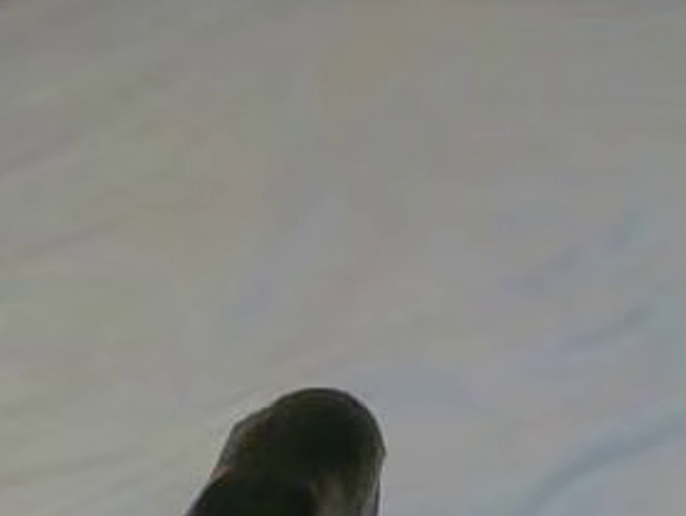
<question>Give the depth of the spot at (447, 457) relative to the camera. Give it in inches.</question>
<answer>about 14 inches</answer>
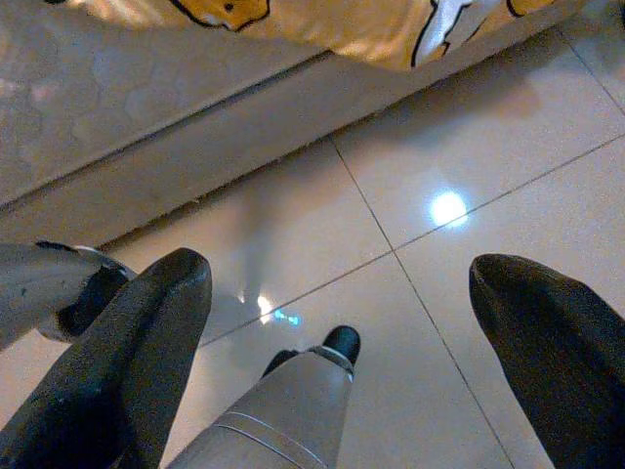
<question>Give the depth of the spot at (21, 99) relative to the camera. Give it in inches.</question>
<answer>about 15 inches</answer>
